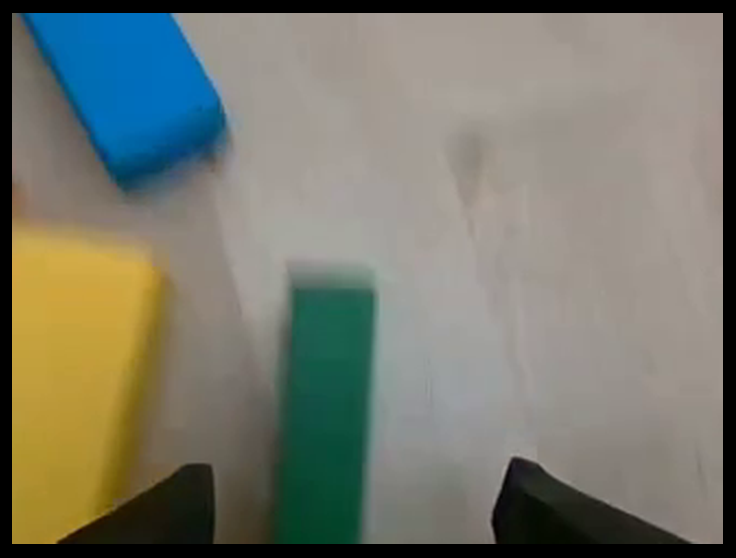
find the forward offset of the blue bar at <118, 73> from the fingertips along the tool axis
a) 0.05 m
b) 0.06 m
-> a) 0.05 m
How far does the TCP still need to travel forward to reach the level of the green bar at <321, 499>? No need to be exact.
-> 0.01 m.
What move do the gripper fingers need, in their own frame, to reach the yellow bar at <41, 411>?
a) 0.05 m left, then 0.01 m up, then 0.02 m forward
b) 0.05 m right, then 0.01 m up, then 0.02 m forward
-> a) 0.05 m left, then 0.01 m up, then 0.02 m forward
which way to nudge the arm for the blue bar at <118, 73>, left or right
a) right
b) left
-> b) left
